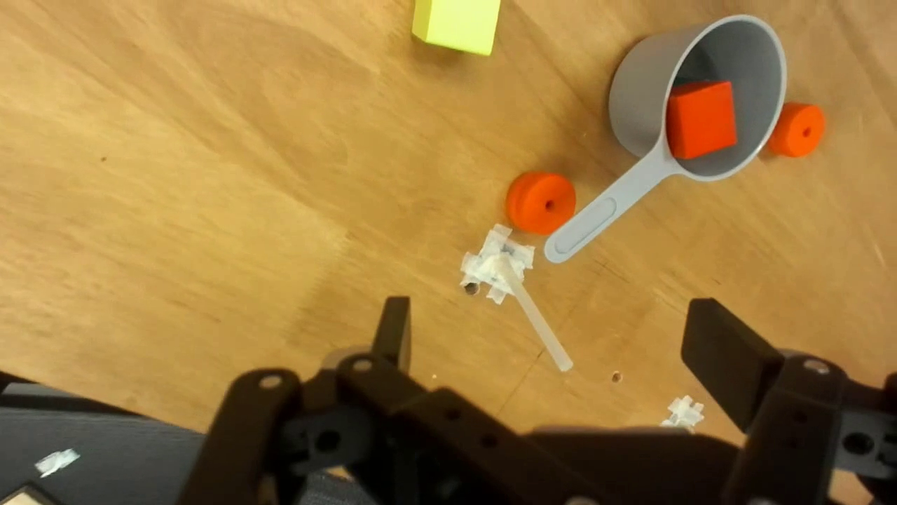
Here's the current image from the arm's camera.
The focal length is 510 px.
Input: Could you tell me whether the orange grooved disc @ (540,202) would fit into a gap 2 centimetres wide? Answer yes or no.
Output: no
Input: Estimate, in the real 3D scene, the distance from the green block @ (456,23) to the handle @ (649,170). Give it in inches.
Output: 4.9 inches
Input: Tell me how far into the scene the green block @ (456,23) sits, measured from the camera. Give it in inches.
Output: 9.5 inches
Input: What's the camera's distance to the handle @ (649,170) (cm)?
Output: 27.3 centimetres
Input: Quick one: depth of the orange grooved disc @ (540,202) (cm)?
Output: 30.0 centimetres
